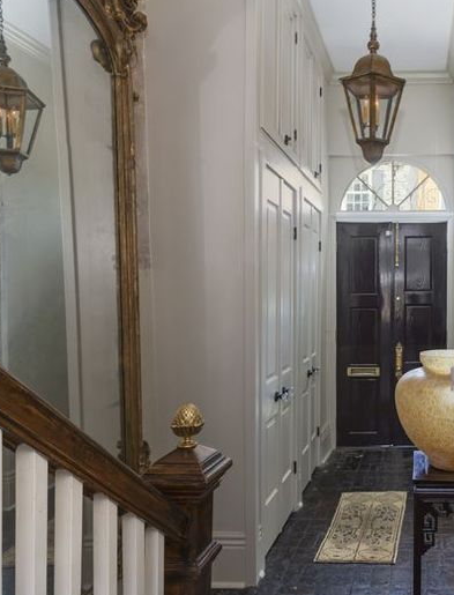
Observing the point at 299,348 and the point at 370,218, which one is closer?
the point at 299,348

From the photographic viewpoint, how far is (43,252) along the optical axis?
2.38m

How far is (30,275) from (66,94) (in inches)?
28.7

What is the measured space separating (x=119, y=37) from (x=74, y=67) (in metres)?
0.45

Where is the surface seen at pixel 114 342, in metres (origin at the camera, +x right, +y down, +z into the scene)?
(-0.48, 0.19, 2.94)

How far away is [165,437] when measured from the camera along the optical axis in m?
3.45

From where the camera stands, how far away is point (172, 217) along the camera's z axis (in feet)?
11.2

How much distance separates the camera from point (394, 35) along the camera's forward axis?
209 inches

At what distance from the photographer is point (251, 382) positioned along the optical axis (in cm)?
337

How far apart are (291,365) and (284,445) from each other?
524 mm

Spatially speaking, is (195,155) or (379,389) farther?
(379,389)

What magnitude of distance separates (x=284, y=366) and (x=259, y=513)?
1014 mm

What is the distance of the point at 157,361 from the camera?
11.3 ft

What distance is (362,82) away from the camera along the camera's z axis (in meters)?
3.73

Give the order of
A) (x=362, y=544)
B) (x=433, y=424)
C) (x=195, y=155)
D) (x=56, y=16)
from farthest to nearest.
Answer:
(x=362, y=544)
(x=195, y=155)
(x=56, y=16)
(x=433, y=424)

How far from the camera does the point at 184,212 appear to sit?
3411mm

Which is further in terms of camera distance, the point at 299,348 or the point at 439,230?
the point at 439,230

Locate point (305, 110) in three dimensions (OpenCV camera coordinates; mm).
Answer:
(588, -1402, 5011)

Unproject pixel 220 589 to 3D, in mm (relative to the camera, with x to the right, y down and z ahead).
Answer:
(-33, 1434, 3361)

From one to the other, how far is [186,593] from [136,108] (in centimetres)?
245

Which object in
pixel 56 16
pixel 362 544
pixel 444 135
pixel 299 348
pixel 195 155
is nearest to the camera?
pixel 56 16

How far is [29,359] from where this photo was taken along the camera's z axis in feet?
7.49

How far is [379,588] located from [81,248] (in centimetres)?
223
